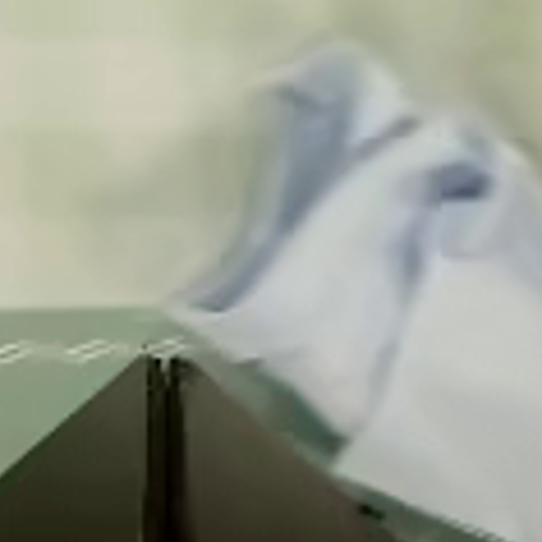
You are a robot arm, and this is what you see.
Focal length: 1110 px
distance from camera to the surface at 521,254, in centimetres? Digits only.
53.5
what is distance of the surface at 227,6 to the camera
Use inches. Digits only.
19.5
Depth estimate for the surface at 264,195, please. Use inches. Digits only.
19.7
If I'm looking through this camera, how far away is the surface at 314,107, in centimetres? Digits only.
51.4
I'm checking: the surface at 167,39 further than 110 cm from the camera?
No
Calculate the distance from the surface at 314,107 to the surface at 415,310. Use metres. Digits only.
0.104
